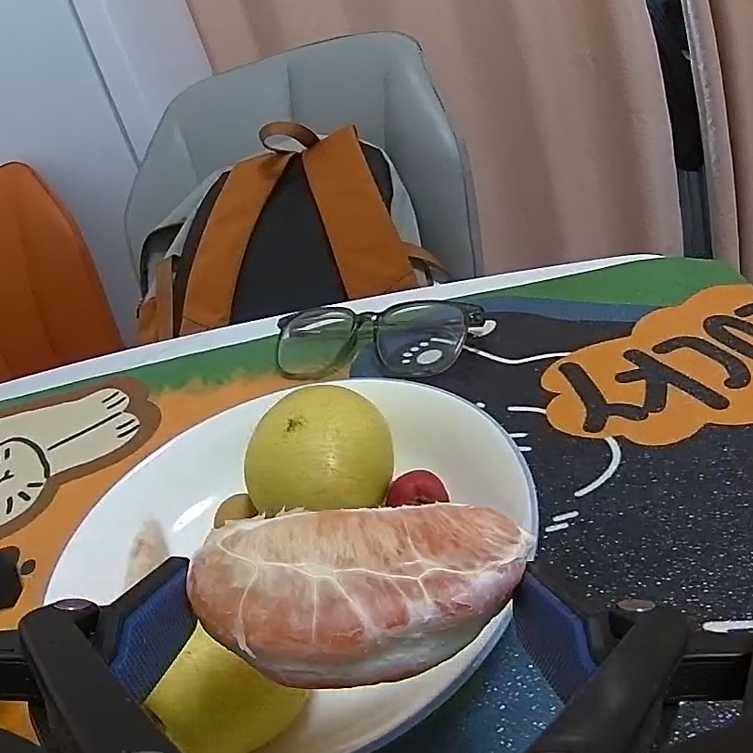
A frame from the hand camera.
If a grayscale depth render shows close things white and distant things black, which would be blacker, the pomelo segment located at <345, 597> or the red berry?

the red berry

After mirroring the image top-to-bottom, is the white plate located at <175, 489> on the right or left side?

left

